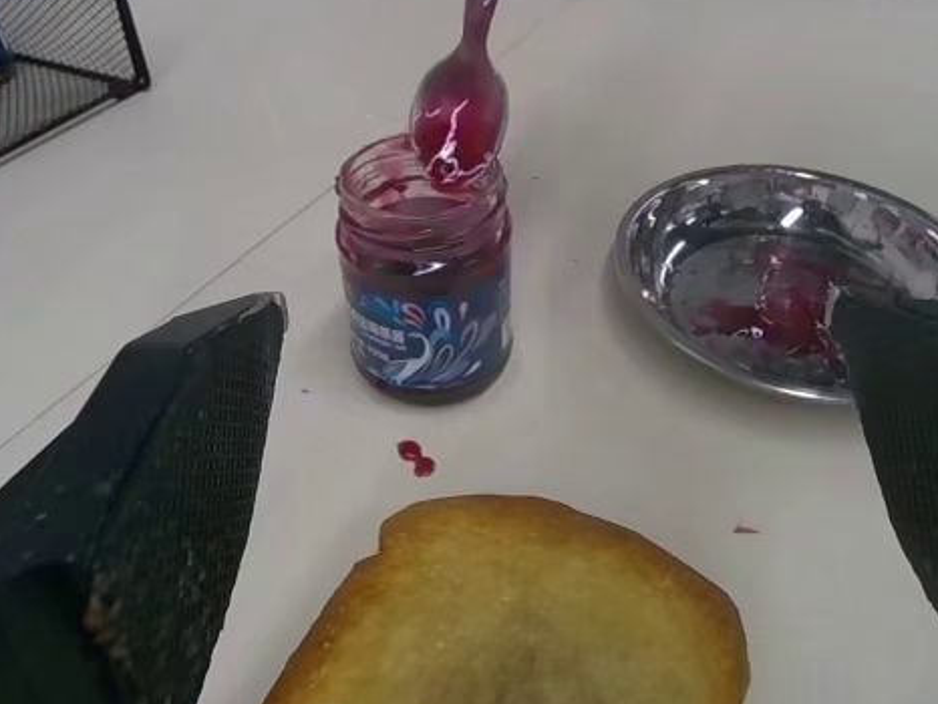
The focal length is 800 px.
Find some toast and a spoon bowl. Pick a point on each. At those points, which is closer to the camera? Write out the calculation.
Toast: at (518, 616), depth: about 19.5 cm
Spoon bowl: at (459, 125), depth: about 24.0 cm
Depths: 19.5 < 24.0
Closer: toast
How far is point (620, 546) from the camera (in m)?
0.209
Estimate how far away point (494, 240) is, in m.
0.245
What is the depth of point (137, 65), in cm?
45.3
